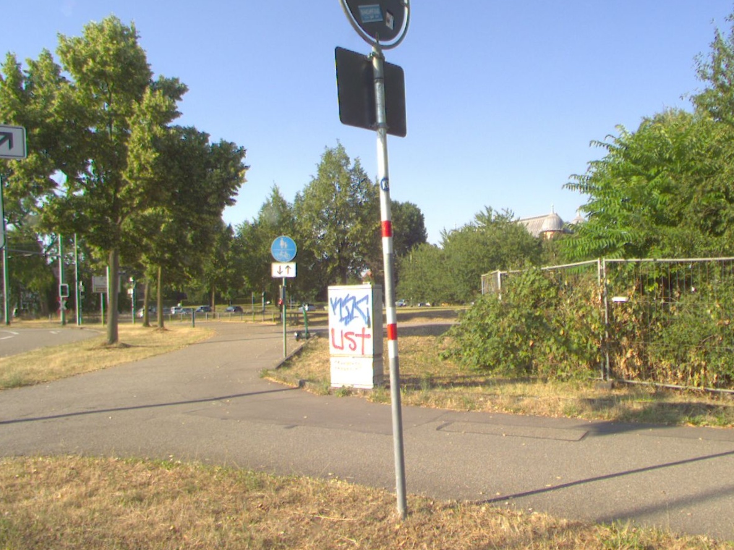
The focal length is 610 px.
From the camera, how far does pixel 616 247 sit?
1073 centimetres

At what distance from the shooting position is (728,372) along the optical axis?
315 inches

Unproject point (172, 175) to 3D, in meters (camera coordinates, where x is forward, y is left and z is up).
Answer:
(18.19, 5.61, 2.76)

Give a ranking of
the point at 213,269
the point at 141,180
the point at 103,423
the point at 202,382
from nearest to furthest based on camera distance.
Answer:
the point at 103,423 → the point at 202,382 → the point at 141,180 → the point at 213,269

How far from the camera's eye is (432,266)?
240 feet

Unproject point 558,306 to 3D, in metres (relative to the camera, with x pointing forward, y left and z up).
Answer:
(10.62, -3.42, -0.54)

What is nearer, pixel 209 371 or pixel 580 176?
pixel 580 176

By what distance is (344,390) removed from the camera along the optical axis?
28.6 ft

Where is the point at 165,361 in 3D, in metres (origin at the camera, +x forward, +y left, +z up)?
(15.02, 4.87, -2.04)

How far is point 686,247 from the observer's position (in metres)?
8.38

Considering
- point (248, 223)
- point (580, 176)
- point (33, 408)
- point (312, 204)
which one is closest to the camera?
point (33, 408)

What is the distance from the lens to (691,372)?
833 cm

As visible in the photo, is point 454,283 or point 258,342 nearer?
point 258,342

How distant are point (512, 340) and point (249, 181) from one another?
9920 mm

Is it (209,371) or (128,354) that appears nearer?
(209,371)

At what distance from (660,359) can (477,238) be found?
168 ft

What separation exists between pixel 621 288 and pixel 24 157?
870cm

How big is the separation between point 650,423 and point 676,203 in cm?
370

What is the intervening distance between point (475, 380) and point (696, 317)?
358cm

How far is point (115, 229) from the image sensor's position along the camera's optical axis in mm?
18639

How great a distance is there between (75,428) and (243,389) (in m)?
2.86

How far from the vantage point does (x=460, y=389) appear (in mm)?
8640

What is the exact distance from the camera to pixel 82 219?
18.4 m
